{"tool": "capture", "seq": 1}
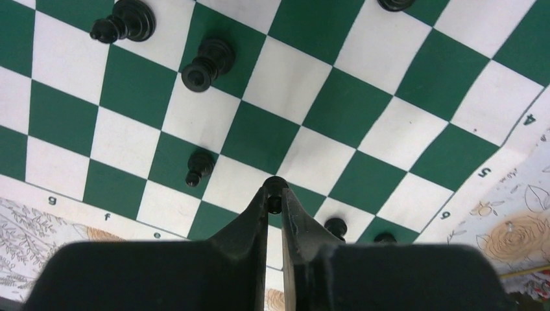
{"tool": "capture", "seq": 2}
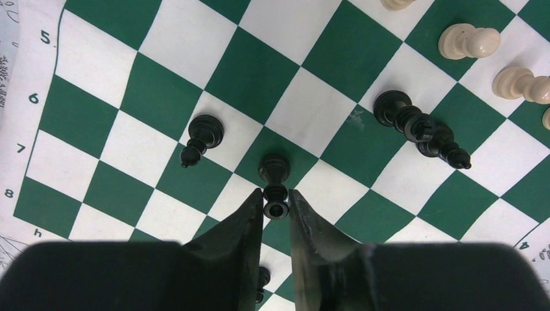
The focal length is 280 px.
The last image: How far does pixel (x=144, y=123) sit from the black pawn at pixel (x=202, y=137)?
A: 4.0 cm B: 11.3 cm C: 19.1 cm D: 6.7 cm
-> A
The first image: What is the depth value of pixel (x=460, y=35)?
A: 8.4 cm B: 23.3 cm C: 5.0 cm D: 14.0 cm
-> D
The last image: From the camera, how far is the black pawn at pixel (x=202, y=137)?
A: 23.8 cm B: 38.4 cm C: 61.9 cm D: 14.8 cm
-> D
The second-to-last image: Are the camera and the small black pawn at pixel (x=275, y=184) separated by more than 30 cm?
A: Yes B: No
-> B
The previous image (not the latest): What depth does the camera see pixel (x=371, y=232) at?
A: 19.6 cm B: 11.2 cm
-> A
